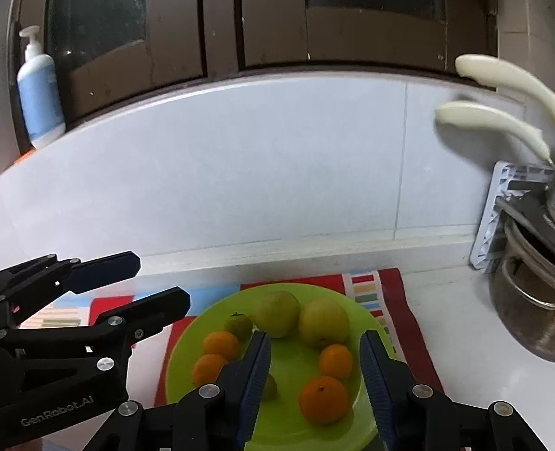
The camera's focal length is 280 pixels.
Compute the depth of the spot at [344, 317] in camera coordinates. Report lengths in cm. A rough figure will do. 25 cm
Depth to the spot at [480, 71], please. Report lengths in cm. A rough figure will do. 18 cm
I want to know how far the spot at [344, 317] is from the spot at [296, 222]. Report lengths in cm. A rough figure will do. 13 cm
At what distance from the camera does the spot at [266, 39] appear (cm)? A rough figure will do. 28 cm
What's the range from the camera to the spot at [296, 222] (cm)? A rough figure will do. 33 cm
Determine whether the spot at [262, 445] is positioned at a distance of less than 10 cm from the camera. No
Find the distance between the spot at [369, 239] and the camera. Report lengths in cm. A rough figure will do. 34 cm
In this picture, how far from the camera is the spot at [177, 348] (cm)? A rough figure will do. 26 cm
